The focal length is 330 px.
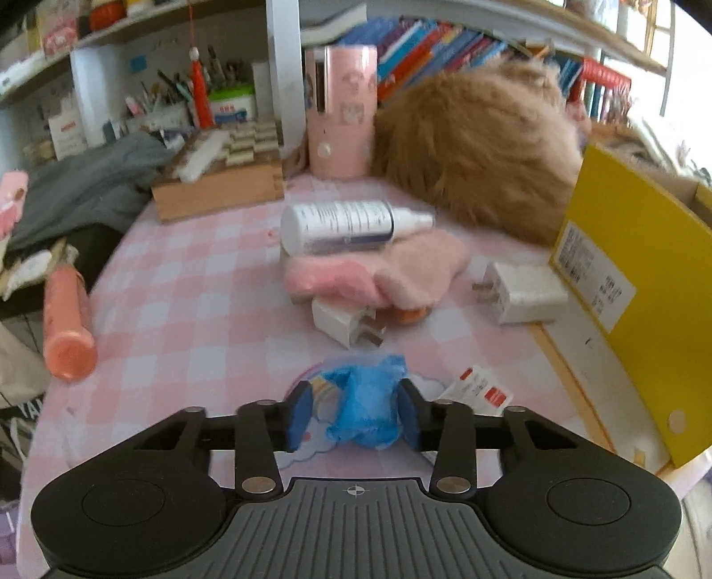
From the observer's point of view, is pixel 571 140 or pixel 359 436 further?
pixel 571 140

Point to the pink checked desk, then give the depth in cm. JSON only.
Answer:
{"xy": [178, 285], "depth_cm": 24.8}

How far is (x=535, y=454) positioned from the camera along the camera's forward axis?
0.213 ft

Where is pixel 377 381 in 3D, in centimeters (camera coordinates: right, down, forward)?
(0.8, 3.3, 14.3)

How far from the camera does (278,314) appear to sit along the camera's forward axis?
0.225 m

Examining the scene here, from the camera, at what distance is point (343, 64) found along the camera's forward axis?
0.938 ft

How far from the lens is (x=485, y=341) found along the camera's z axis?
0.680 ft

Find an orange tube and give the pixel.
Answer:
[67, 325]

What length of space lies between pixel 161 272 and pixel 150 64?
70.2 cm

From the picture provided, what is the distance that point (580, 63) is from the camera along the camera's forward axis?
513 mm

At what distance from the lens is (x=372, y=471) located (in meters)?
0.149

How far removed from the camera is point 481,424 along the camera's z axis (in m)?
0.091

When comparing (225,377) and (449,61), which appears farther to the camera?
(449,61)

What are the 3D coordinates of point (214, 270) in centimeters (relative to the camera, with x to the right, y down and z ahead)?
(-12.2, -3.1, 26.1)

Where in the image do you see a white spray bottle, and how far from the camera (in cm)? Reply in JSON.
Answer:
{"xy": [342, 225], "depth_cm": 20.5}

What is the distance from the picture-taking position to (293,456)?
15.4cm

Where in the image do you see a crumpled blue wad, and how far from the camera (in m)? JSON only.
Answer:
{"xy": [364, 412], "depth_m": 0.130}

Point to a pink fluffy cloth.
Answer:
(382,271)

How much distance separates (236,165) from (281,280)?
0.162 m

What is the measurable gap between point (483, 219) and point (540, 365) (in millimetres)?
161

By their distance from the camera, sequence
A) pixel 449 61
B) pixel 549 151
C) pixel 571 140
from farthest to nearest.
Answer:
1. pixel 449 61
2. pixel 571 140
3. pixel 549 151

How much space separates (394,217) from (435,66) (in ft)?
1.652

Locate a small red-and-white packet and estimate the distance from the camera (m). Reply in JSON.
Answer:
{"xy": [479, 390], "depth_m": 0.164}
